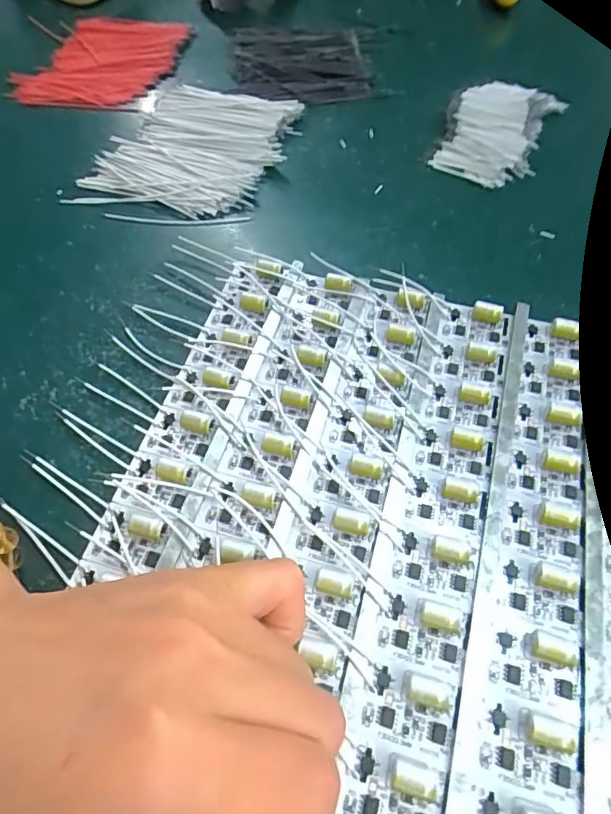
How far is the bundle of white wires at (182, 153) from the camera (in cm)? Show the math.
Endpoints: (61, 202), (304, 106)
True size ≈ 15.8 cm
Size in pixels = √((304 − 61)² + (202 − 106)²) = 261 px
Focal length ≈ 500 px
Distance from the camera = focal length × true size ÷ size in pixels = 500 × 15.8 ÷ 261 = 30.3 cm
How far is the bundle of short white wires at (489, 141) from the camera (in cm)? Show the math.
Endpoints: (446, 112), (537, 147)
True size ≈ 6.0 cm
Size in pixels = √((537 − 446)² + (147 − 112)²) = 97 px
Distance from the camera = focal length × true size ÷ size in pixels = 500 × 6.0 ÷ 97 = 30.9 cm
